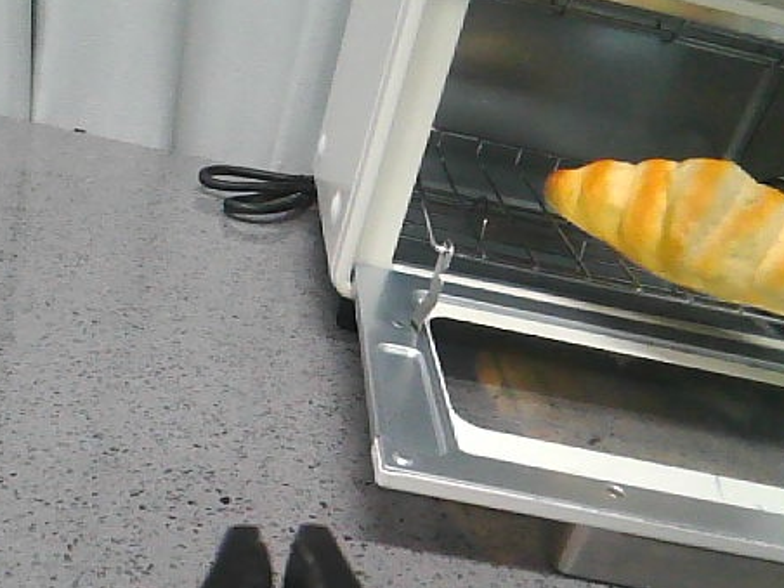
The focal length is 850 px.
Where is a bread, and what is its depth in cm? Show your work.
Location: (694, 222)
Opposite edges: (681, 283), (722, 160)
Size in the image = √((722 − 681)² + (283 − 160)²) = 130 px
Physical size ≈ 5.8 cm
Depth = focal length × physical size / size in the image = 850 × 5.8 / 130 = 37.9 cm
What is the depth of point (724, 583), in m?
0.306
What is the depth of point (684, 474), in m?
0.317
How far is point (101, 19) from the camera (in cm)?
62.6
